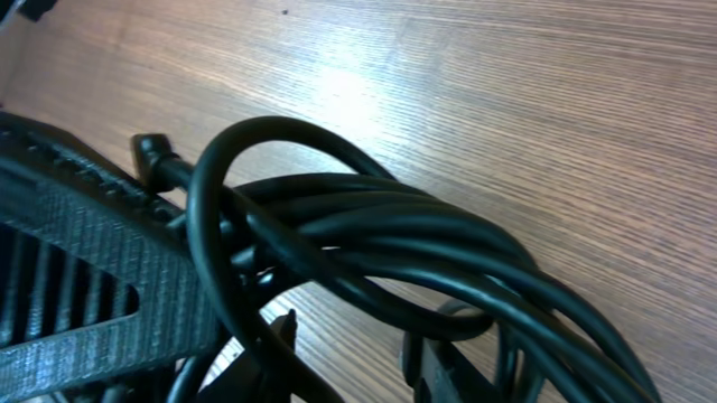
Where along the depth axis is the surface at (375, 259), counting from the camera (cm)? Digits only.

7.2

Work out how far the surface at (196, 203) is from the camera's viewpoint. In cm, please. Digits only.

6.3

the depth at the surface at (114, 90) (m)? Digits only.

0.431

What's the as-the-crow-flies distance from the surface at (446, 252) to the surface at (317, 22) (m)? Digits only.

0.290

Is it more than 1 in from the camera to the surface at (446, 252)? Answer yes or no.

yes

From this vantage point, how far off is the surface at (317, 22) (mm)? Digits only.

308

